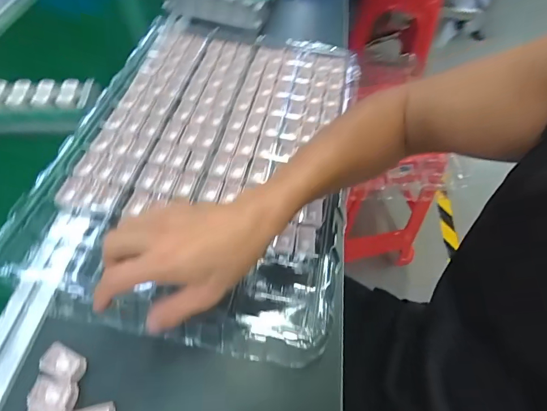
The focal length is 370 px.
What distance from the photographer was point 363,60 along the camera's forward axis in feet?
3.52

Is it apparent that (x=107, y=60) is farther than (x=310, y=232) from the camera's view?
Yes

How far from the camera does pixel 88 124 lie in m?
0.47

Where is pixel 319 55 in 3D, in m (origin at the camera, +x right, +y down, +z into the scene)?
(0.076, -0.251, 0.617)

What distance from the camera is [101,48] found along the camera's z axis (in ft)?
3.98

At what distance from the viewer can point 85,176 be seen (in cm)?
43.9

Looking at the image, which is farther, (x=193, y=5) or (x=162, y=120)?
(x=193, y=5)

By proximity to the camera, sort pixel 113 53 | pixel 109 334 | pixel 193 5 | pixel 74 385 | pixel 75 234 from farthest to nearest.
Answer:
pixel 113 53 → pixel 193 5 → pixel 75 234 → pixel 109 334 → pixel 74 385

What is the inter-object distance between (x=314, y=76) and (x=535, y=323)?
481 millimetres

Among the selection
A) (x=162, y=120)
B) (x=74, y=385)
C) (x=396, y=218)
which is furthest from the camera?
(x=396, y=218)

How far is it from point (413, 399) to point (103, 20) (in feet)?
4.08

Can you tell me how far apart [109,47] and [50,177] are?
979 mm

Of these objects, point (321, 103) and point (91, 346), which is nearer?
point (91, 346)

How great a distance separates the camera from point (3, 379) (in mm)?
328

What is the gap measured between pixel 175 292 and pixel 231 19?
560 mm

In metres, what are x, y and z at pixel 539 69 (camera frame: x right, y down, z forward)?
(0.180, -0.092, 0.254)

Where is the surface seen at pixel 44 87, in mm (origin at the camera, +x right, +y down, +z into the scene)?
(-323, -167, 511)

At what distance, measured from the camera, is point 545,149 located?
244mm

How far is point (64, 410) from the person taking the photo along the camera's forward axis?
1.009 ft

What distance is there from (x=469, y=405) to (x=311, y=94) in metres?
0.44

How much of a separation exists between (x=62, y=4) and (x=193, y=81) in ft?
2.53

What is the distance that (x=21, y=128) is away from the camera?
20.52 inches

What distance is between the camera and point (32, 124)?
1.701 ft
